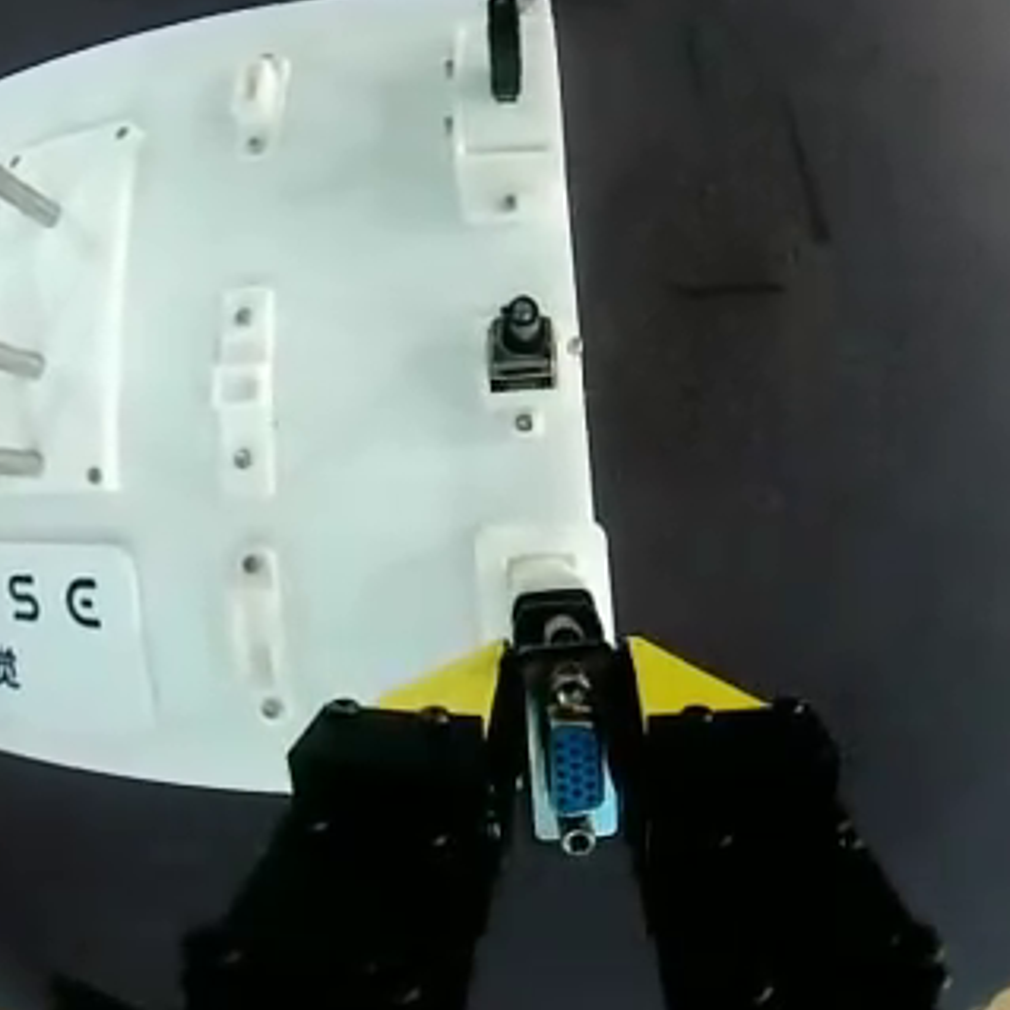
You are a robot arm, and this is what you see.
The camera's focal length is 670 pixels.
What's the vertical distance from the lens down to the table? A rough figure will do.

It's 19 cm up.

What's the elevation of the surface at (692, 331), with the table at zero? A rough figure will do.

Its height is 0 cm.

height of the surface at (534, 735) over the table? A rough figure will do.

Its height is 8 cm.

